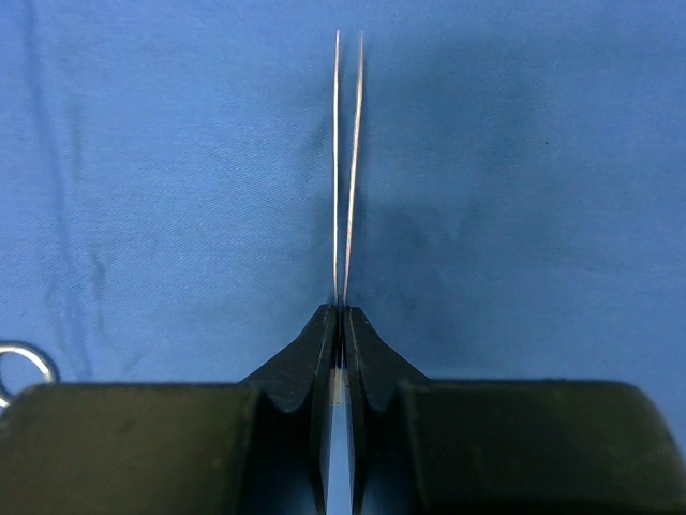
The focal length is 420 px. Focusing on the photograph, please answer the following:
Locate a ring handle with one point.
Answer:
[30,350]

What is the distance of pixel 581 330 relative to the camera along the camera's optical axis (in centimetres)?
15.7

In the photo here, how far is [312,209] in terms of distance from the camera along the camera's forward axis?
14.3 cm

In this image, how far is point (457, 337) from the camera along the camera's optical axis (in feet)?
0.518

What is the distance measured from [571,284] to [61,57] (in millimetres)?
185

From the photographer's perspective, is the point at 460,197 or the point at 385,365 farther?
the point at 460,197

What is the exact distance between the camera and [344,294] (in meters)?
0.151

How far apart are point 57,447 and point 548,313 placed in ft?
0.517

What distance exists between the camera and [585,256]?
147mm

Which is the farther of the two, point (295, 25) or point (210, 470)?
point (295, 25)

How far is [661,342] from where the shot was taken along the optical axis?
0.518ft

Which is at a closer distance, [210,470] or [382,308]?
[210,470]

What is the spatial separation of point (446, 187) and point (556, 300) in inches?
2.36

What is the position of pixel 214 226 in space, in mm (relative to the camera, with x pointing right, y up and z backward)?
(-43, 10, -145)

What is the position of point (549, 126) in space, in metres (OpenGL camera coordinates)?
(0.066, 0.041, -0.133)

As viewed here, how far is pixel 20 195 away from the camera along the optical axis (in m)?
0.142

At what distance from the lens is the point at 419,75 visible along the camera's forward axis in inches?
5.08
